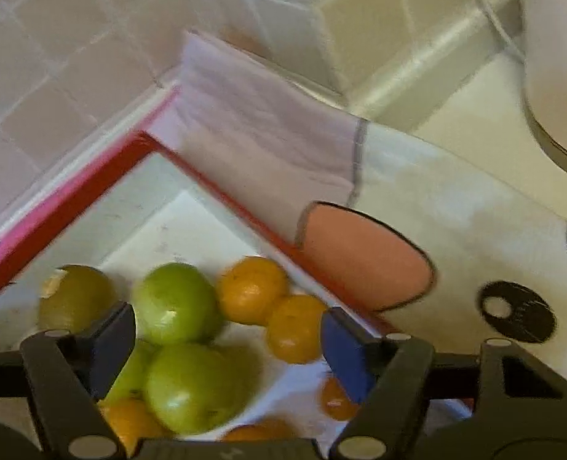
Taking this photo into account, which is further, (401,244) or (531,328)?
(401,244)

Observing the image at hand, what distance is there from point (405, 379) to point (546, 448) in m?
0.030

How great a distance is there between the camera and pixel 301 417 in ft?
0.760

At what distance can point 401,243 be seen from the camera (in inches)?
10.68

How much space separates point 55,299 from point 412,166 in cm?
24.5

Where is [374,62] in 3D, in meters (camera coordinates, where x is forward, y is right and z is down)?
(0.315, 0.068, -0.119)

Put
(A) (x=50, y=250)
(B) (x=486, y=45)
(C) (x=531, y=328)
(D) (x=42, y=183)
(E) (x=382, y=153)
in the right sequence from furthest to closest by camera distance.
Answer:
(D) (x=42, y=183) → (B) (x=486, y=45) → (A) (x=50, y=250) → (E) (x=382, y=153) → (C) (x=531, y=328)

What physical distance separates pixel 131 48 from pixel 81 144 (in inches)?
4.17

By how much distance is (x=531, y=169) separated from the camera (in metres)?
0.295

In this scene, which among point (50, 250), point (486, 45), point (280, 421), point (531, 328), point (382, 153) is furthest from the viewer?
point (486, 45)

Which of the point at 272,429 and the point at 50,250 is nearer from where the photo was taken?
the point at 272,429

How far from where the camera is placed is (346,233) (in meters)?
0.291

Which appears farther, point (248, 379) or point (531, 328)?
point (248, 379)

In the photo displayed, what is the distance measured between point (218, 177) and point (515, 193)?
22.1 centimetres

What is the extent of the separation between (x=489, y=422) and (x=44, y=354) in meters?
0.081

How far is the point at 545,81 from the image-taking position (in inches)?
10.50

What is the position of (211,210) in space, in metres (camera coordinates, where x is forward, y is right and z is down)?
(0.334, -0.052, -0.014)

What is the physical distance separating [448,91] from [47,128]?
0.362 meters

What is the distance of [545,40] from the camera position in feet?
0.798

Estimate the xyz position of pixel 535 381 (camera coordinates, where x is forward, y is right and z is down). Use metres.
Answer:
(0.076, 0.049, 0.029)

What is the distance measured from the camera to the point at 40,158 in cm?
39.5

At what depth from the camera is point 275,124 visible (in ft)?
1.096

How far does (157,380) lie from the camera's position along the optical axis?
226mm
